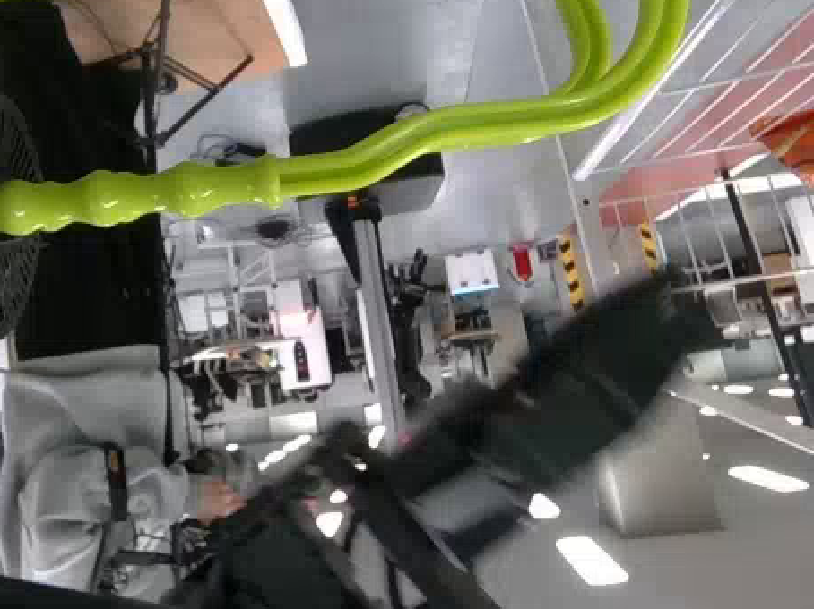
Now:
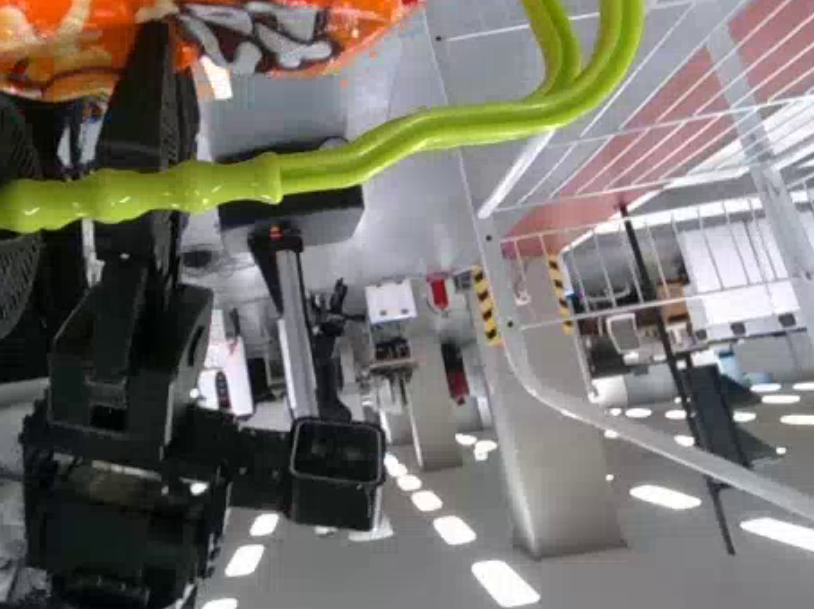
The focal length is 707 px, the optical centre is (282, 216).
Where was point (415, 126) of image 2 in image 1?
moved
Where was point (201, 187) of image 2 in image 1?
moved
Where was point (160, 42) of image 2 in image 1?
moved
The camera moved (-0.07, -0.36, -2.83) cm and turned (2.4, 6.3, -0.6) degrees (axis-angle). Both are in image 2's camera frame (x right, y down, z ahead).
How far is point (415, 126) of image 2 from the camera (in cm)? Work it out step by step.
Match in image 1: it moved, so can't triangulate
Estimated depth ~ 17.6 cm
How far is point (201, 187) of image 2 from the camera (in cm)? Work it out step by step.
Match in image 1: it moved, so can't triangulate
Estimated depth ~ 16.5 cm
